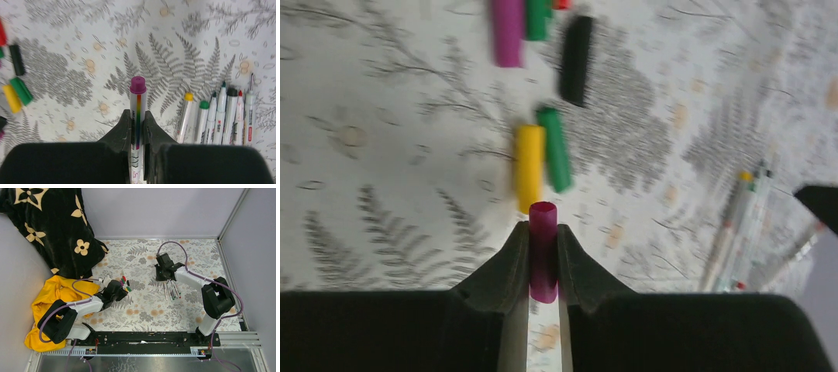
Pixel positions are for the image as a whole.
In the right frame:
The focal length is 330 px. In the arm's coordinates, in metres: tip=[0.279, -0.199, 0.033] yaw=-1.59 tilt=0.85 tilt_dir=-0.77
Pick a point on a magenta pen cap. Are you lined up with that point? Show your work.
Magenta pen cap: pixel (543, 252)
Going straight down, the gripper lands at: (514, 214)
Gap right in the picture ~ -0.016 m, after correcting for the viewing angle (in raw pixels, the point is right of the landing spot)
Gap up in the picture ~ 0.002 m
Picture right, in the arm's axes = (cos(yaw), sin(yaw)) = (cos(-1.59), sin(-1.59)) = (-0.019, -1.000)
Picture up, in the arm's axes = (-sin(yaw), cos(yaw)) = (1.000, -0.019)
Move = gap right * picture right + gap up * picture up = -0.016 * (-0.019, -1.000) + 0.002 * (1.000, -0.019) = (0.002, 0.016) m
Goal = tip + move = (0.279, -0.199) + (0.002, 0.016) = (0.281, -0.183) m
Distance to move = sqrt(0.002**2 + 0.016**2) = 0.016 m
Lined up (within 0.02 m)? 0.016 < 0.02, so yes
